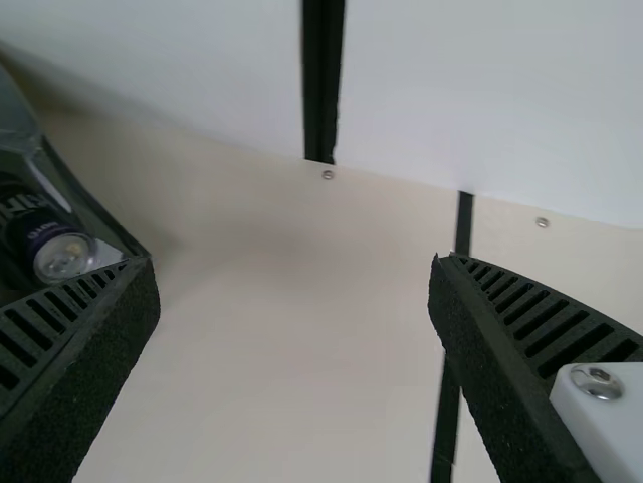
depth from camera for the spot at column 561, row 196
44.0 cm
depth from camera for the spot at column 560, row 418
6.0 cm
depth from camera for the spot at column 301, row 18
34.8 cm
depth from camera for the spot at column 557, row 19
29.9 cm
